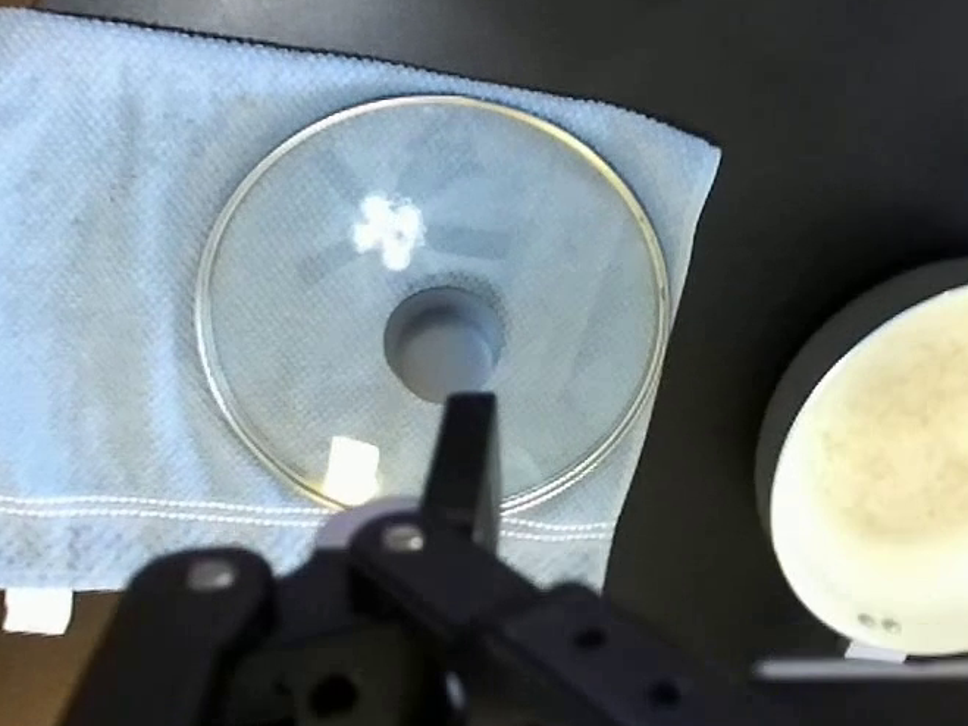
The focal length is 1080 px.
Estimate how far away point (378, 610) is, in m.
0.11
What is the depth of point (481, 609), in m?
0.10
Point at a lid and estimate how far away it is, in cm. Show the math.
Position in the image: (434, 262)
Endpoints: (197, 291), (666, 311)
Size in pixels = sqrt((666 - 197)^2 + (311 - 291)^2) = 469 px
Actual size: about 26.4 cm
Distance from the camera = focal length * actual size / size in pixels = 1080 * 26.4 / 469 = 60.8 cm
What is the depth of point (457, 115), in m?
0.57
